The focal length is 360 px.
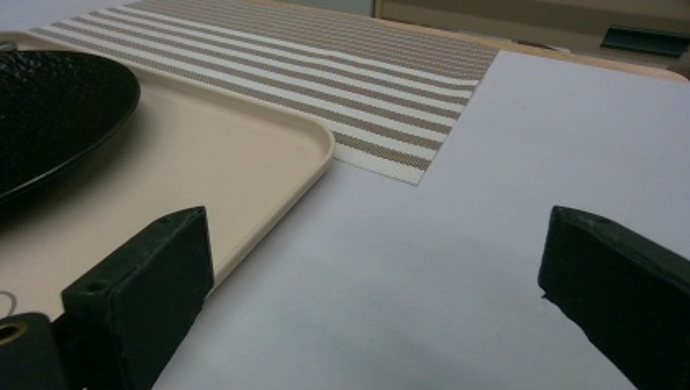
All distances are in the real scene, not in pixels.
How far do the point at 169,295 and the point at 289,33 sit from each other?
1.212ft

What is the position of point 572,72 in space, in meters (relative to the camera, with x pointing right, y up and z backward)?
(0.206, 0.111, -0.321)

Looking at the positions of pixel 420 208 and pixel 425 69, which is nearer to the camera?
pixel 420 208

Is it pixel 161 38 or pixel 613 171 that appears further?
pixel 161 38

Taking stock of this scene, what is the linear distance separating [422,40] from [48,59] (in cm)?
32.9

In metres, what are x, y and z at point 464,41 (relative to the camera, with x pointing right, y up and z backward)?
(0.127, 0.162, -0.376)

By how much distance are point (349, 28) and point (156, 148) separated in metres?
0.271

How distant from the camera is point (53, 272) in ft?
0.496

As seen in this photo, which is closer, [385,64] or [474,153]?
[474,153]

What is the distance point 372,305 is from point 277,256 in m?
0.049

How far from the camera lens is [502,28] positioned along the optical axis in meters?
1.275

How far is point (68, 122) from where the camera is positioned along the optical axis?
0.216 m

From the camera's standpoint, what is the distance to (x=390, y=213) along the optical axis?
185 mm

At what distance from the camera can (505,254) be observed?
0.166m

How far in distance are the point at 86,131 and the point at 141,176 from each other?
0.134 feet

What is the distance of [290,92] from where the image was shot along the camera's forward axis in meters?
0.280

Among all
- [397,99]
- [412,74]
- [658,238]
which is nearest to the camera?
[658,238]

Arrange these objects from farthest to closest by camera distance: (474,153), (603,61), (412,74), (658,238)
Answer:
(603,61), (412,74), (474,153), (658,238)

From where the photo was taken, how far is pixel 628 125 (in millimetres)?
255

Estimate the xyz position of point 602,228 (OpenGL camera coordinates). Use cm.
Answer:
(5.8, -0.8, -7.9)

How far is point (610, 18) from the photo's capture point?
110.2cm

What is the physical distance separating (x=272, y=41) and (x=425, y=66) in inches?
6.15

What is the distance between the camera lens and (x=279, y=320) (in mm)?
139
